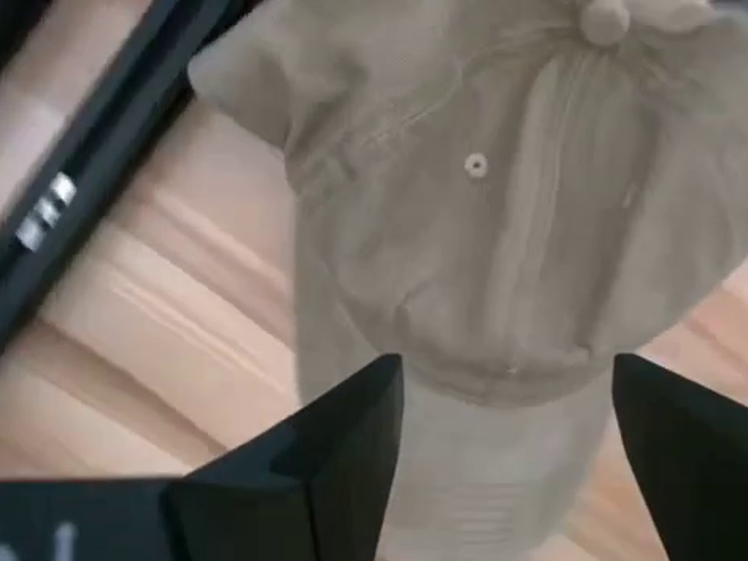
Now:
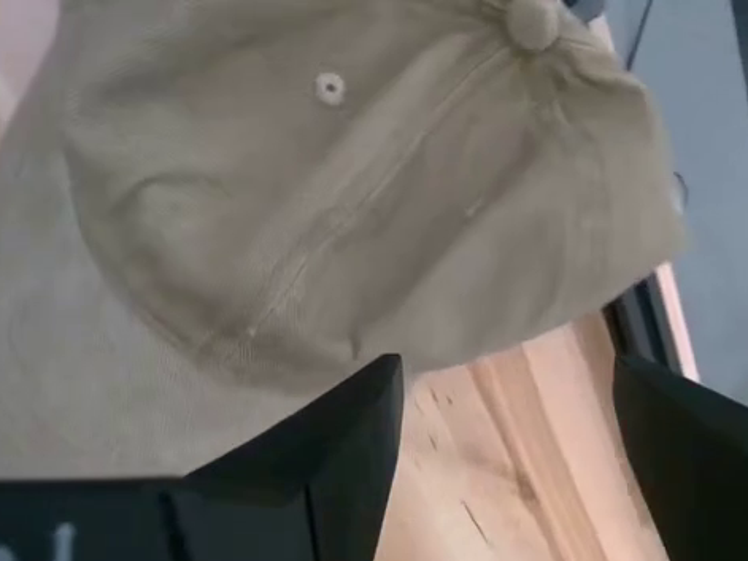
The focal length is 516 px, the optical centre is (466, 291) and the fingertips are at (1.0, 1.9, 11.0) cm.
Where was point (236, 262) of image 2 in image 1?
[482, 326]
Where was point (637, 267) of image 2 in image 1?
out of view
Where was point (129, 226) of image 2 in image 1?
[407, 334]
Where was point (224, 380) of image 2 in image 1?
[507, 410]
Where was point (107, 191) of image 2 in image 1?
[385, 319]
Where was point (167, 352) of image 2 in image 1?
[462, 406]
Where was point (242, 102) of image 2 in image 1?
[429, 212]
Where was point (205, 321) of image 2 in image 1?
[479, 375]
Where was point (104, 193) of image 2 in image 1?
[384, 321]
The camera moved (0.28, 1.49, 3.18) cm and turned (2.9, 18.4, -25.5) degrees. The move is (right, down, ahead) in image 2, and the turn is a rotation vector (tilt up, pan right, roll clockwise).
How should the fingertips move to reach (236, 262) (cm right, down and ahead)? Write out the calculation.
Match in image 1: (482, 326)
Lens distortion: small
Without the rotation = (482, 326) rotated by (-2.9, -18.4, 25.5) degrees = (293, 320)
Disparity in y = 320 − 262 = 58 px
Pixels from centre = 320 − 291 = 29 px
Depth = (focal length × move down − pixels from centre × move ahead) / disparity = (516 × 1.49 − 29 × 3.18) / 58 = (768.84 − 92.22) / 58 = 676.62 / 58 = 11.7 cm
Right of the camera = (x − centre x) × depth / focal length = (236 − 466) × 11.7 / 516 = -5.2 cm
Down from the camera = (y − centre y) × depth / focal length = (262 − 291) × 11.7 / 516 = -0.7 cm
From the fingertips = (right, down, depth) − fingertips = (-5.2, -0.7, 11.7) − (1.0, 1.9, 11.0) = (-6.2, -2.6, 0.7) cm
Between the fingers? no
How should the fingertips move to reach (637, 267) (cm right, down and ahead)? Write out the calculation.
Match in image 1: out of view, so can't triangulate
Estimated depth ≈ 15.6 cm
Right of the camera = (x − centre x) × depth / focal length = (637 − 466) × 15.6 / 516 = 5.2 cm
Down from the camera = (y − centre y) × depth / focal length = (267 − 291) × 15.6 / 516 = -0.7 cm
From the fingertips = (right, down, depth) − fingertips = (5.2, -0.7, 15.6) − (1.0, 1.9, 11.0) = (4.2, -2.6, 4.6) cm
Between the fingers? no
